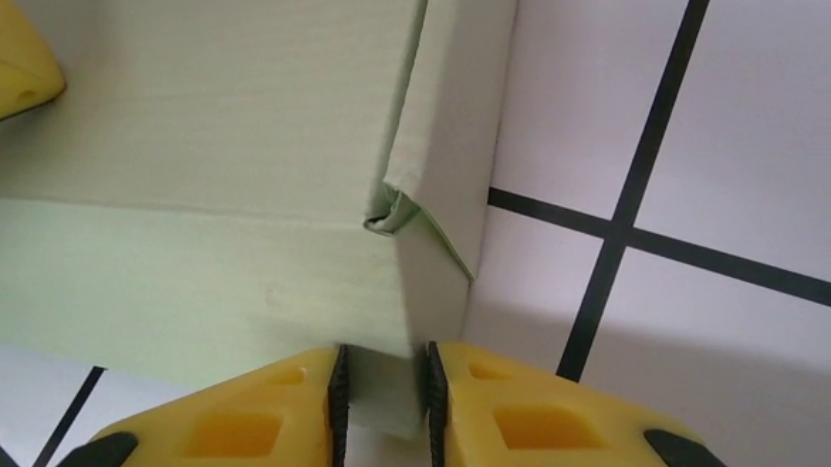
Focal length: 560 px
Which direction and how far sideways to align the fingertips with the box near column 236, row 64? 1.1 in to the left
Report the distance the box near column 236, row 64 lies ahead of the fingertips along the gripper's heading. Approx. 1.3 in
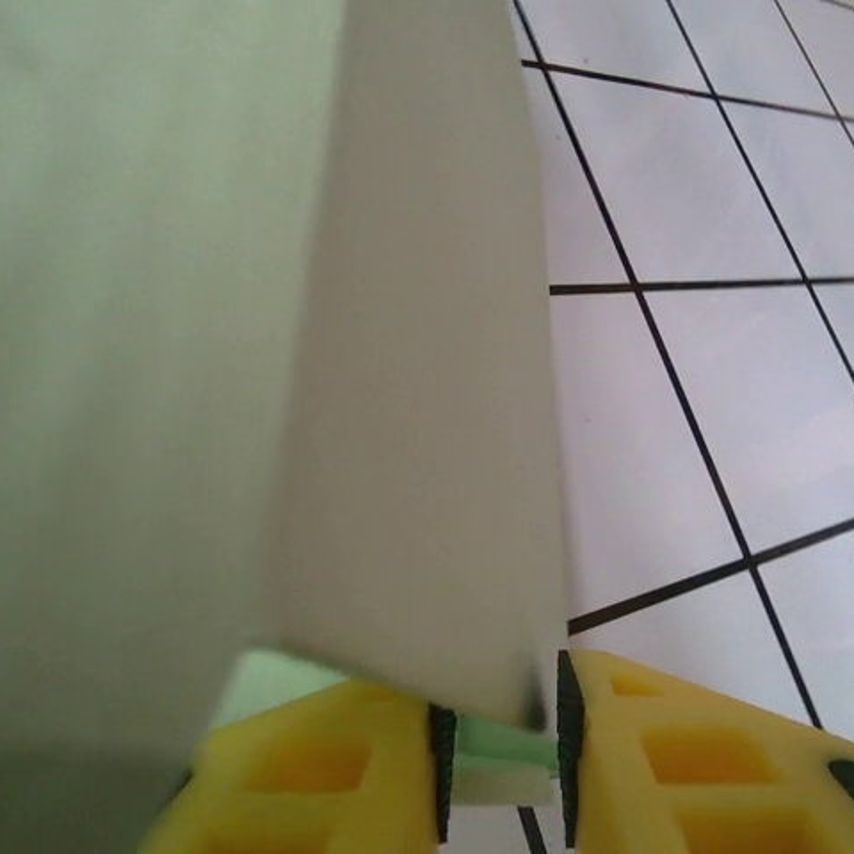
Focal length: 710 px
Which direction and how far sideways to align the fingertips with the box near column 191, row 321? 2.3 in to the left
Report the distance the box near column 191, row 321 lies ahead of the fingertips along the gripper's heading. Approx. 2.3 in
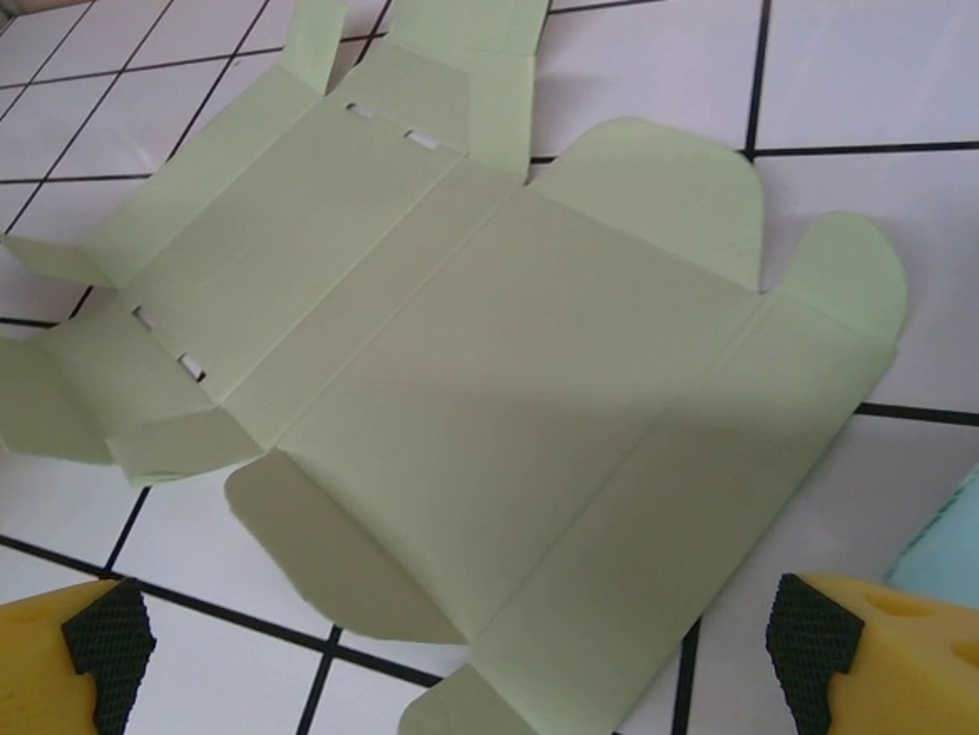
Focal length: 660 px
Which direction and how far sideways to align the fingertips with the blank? 0.4 in to the right
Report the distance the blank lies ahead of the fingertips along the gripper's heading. Approx. 5.4 in
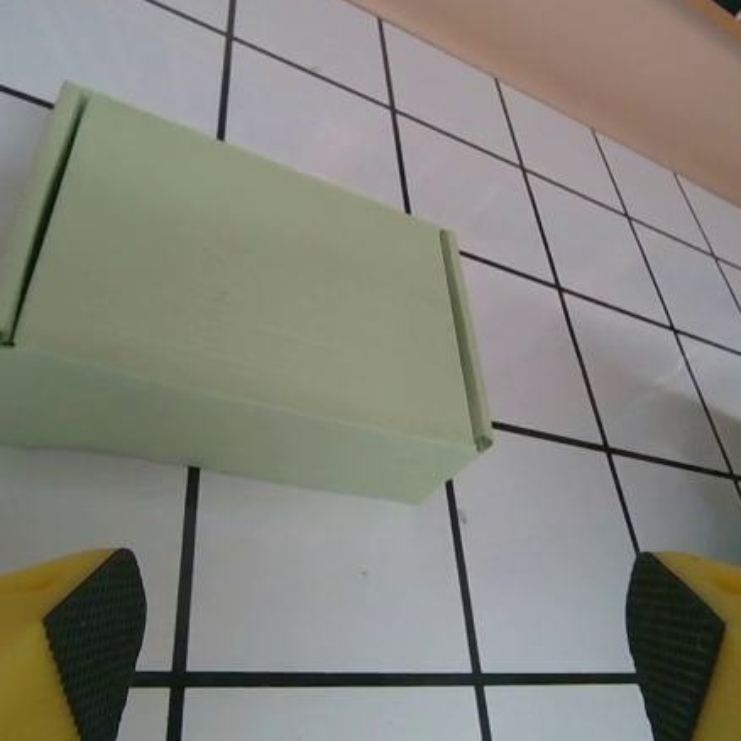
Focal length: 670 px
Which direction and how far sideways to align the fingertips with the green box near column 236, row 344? 1.7 in to the left
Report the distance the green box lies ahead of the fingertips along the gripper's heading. Approx. 4.0 in
